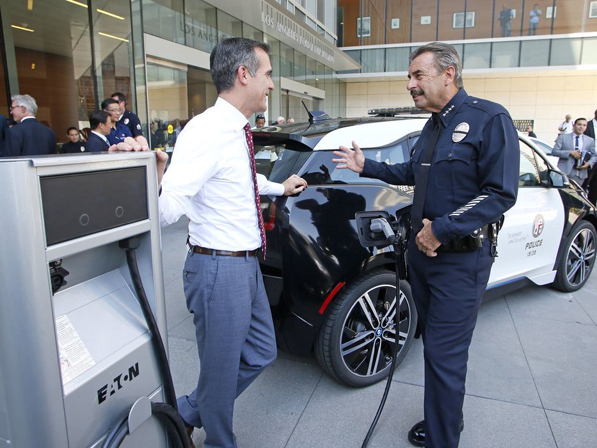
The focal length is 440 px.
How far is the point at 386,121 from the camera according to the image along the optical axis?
10.5 ft

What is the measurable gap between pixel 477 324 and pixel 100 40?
367 inches

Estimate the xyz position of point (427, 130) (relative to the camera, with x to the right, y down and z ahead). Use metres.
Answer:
(0.66, -0.48, 2.29)

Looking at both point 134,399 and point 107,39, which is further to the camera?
point 107,39

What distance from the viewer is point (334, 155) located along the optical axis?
272 centimetres

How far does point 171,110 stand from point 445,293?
9.93 m

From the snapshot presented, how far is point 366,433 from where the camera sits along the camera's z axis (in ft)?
7.88

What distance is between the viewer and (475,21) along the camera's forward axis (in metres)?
24.4

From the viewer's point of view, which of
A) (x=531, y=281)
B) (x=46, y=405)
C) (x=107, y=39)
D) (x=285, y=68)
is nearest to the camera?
(x=46, y=405)

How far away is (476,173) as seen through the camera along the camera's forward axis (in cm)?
201

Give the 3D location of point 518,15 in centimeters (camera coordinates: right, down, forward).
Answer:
(1166, -1104, 2366)

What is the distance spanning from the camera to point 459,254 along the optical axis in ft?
6.76

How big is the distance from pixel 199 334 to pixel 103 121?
4.34m

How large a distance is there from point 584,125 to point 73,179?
884 cm

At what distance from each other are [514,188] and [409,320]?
1.29 m

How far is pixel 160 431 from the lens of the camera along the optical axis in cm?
152

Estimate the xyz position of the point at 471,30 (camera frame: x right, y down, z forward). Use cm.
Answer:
(954, -1065, 2452)

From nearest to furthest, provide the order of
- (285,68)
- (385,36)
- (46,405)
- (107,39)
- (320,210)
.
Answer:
(46,405) → (320,210) → (107,39) → (285,68) → (385,36)

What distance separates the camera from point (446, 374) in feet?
6.81

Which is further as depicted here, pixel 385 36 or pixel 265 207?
pixel 385 36

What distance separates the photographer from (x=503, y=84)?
25409mm

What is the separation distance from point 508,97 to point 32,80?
24.1m

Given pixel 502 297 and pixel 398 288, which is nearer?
pixel 398 288
